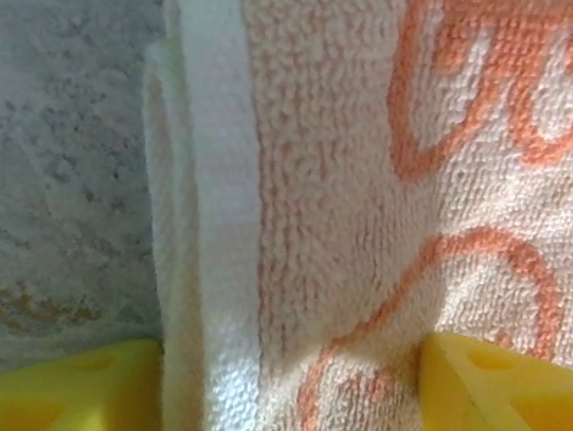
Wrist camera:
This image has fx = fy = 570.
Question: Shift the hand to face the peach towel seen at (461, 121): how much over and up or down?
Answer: right by 0.9 inches, then up by 1.6 inches

